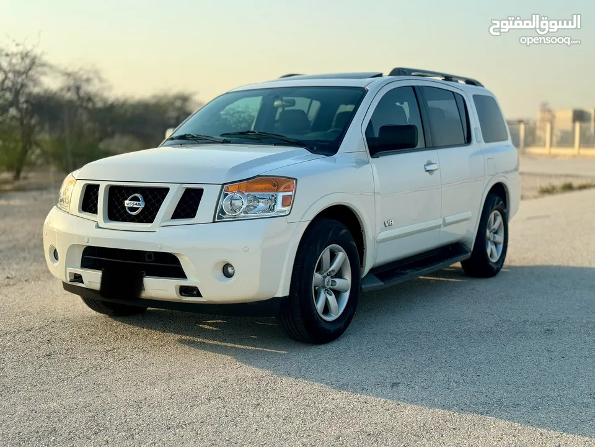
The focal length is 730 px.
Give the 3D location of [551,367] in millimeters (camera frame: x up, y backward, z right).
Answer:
(-892, -4562, 1581)

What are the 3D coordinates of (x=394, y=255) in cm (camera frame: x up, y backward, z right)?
(-26, -589, 78)

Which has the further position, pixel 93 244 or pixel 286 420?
pixel 93 244

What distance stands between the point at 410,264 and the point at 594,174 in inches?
883

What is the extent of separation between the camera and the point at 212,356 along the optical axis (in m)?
4.75

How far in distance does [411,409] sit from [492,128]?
180 inches

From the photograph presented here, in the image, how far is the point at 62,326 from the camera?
548cm

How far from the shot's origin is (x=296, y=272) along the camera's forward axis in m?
4.73

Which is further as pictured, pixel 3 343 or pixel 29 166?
pixel 29 166

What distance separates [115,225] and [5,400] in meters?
1.30

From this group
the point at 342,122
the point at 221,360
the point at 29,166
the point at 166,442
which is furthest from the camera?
the point at 29,166

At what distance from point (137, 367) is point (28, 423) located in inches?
37.7

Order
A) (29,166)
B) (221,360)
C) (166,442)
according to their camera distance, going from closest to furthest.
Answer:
1. (166,442)
2. (221,360)
3. (29,166)

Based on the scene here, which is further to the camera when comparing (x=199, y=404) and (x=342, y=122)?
(x=342, y=122)

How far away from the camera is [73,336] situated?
17.1 ft

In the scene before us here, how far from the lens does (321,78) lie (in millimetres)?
6348

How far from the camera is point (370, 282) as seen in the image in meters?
5.50

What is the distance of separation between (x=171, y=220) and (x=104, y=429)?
1.46 meters

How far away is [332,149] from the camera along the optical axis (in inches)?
211

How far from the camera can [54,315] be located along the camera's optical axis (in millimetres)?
5805

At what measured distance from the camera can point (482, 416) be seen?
3.74 meters

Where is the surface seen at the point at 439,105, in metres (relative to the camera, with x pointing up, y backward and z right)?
(1.08, -6.74, 1.30)

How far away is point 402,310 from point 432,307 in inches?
12.4
